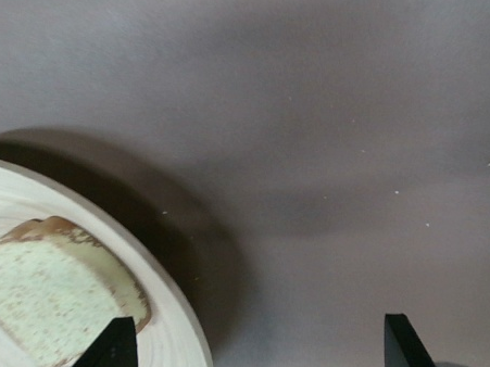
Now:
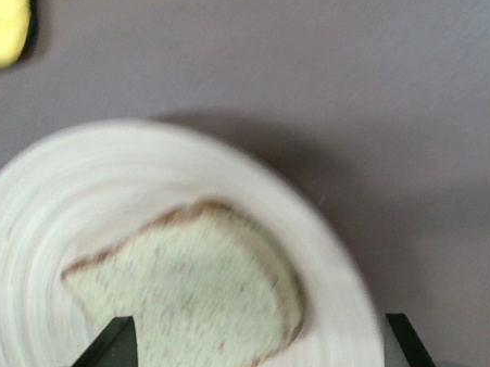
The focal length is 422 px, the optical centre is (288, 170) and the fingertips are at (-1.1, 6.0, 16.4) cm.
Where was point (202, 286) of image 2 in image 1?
[60, 288]
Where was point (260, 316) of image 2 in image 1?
[108, 313]
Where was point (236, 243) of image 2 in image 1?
[76, 261]
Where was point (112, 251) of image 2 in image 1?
out of view
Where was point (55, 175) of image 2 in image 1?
out of view
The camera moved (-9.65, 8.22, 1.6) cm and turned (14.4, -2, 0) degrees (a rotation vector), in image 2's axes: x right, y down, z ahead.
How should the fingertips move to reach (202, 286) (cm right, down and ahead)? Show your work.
Match in image 1: (60, 288)
Lens distortion: small
Corrected for the turn = (60, 288) rotated by (-14.4, 2, 0) degrees = (55, 410)
Parallax in x = 55 - 202 = -147 px
Pixels from centre = 55 - 288 = -233 px
Depth = (focal length * move right - pixels from centre * move ahead) / parallax = (422 * (-9.65) - (-233) * 1.6) / (-147) = (-4072.3 - (-372.8)) / (-147) = -3699.5 / (-147) = 25.2 cm
Right of the camera = (x - centre x) * depth / focal length = (202 - 288) * 25.2 / 422 = -5.1 cm
Down from the camera = (y - centre y) * depth / focal length = (286 - 170) * 25.2 / 422 = 6.9 cm
Offset = (right, down, depth) - fingertips = (-5.1, 6.9, 25.2) - (-1.1, 6.0, 16.4) = (-4.0, 0.9, 8.8) cm
If I closed now, would that point be between the fingertips? no
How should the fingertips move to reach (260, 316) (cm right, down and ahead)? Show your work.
Match in image 1: (108, 313)
Lens distortion: small
Corrected for the turn = (108, 313) rotated by (-14.4, 2, 0) degrees = (103, 442)
Parallax in x = 103 - 260 = -157 px
Pixels from centre = 103 - 288 = -185 px
Depth = (focal length * move right - pixels from centre * move ahead) / parallax = (422 * (-9.65) - (-185) * 1.6) / (-157) = (-4072.3 - (-296)) / (-157) = -3776.3 / (-157) = 24.1 cm
Right of the camera = (x - centre x) * depth / focal length = (260 - 288) * 24.1 / 422 = -1.6 cm
Down from the camera = (y - centre y) * depth / focal length = (316 - 170) * 24.1 / 422 = 8.3 cm
Offset = (right, down, depth) - fingertips = (-1.6, 8.3, 24.1) - (-1.1, 6.0, 16.4) = (-0.5, 2.3, 7.7) cm
If I closed now, would that point be between the fingertips? no
